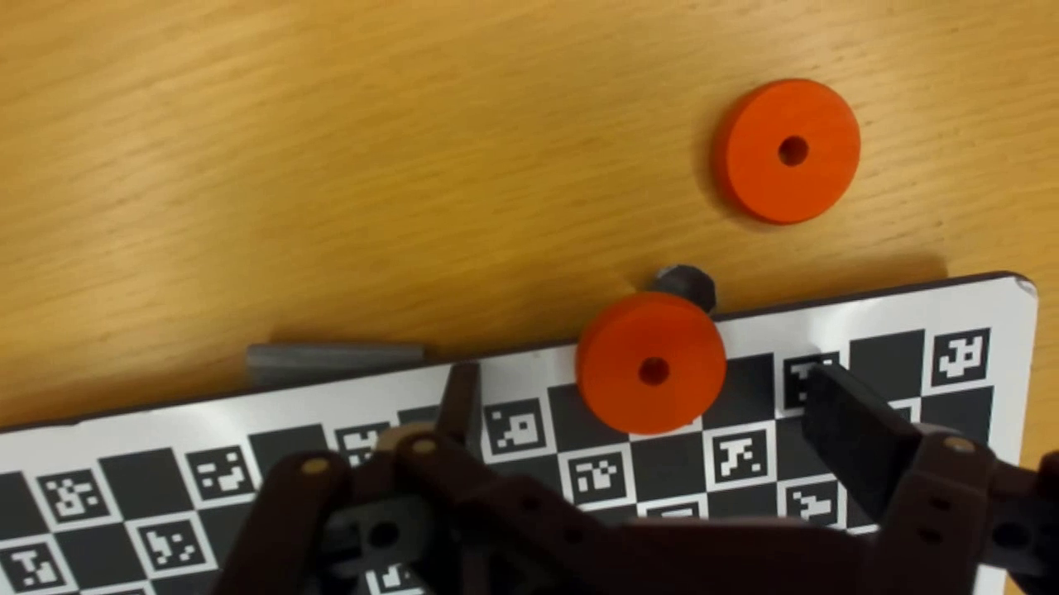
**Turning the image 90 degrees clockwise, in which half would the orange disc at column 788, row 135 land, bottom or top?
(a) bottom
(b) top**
(a)

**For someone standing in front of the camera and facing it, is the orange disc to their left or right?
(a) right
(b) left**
(b)

